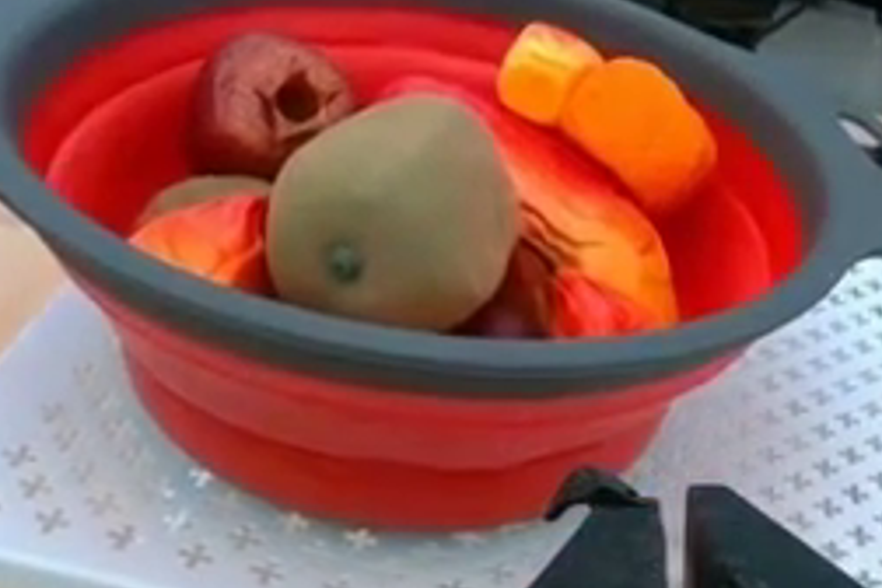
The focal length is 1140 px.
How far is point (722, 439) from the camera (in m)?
0.305
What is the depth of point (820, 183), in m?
0.268
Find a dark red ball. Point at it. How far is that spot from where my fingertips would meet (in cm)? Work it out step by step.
Where the fingertips would meet: at (664, 526), depth ≈ 11.0 cm
Dark red ball: at (264, 96), depth ≈ 27.4 cm
Ahead = object depth - fingertip depth = 27.4 - 11.0 = 16.4 cm
Right of the fingertips ≈ -8.1 cm
Down from the fingertips ≈ -7.5 cm
Straight-line distance = sqrt(ahead^2 + right^2 + down^2) = sqrt(16.4^2 + (-8.1)^2 + (-7.5)^2) = 19.8 cm
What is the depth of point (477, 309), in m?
0.245
